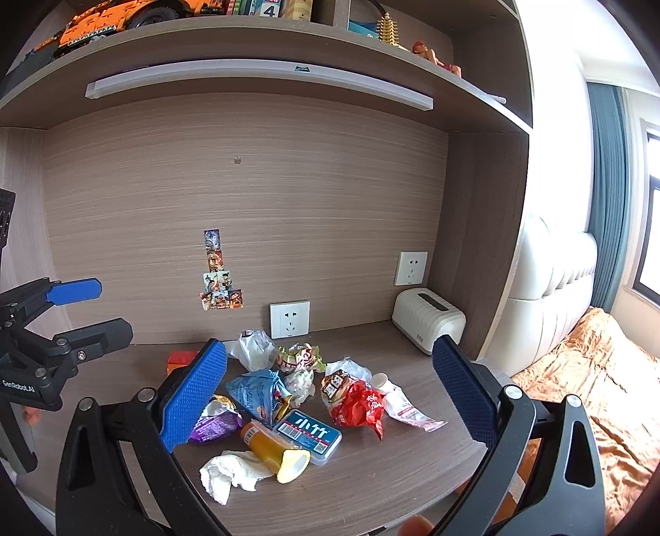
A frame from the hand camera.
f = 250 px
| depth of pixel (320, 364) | 422mm |
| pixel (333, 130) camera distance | 428mm |
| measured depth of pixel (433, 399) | 388mm |
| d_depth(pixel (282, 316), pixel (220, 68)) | 315mm |
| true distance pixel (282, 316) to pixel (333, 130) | 386mm |
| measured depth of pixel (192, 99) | 316mm |
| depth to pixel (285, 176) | 433mm |
